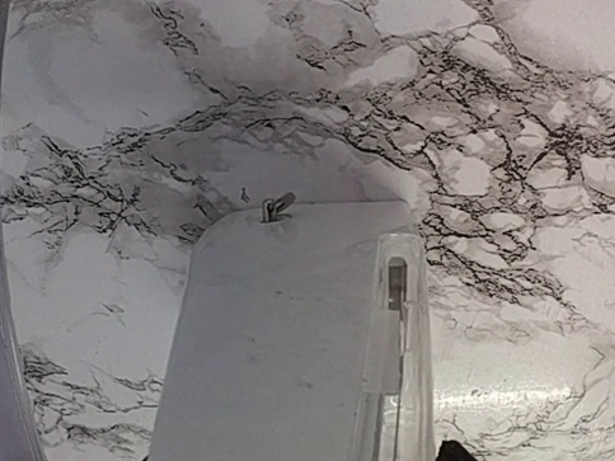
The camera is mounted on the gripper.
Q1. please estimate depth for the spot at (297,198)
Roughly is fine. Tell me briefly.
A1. About 0.23 m from the camera.

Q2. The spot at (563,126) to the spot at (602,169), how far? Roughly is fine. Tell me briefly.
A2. About 0.04 m, straight-line.

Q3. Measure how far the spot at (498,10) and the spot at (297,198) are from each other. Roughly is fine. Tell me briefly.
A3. Somewhere around 0.16 m.

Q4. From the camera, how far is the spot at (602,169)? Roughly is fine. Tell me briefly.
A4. Estimated at 0.21 m.

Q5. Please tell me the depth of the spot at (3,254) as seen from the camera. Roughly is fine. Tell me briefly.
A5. Approximately 0.24 m.

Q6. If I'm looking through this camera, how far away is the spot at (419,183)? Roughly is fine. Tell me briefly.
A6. 0.22 m from the camera.

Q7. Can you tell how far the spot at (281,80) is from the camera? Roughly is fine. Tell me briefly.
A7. Somewhere near 0.22 m.

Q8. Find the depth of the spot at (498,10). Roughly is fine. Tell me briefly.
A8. About 0.20 m from the camera.

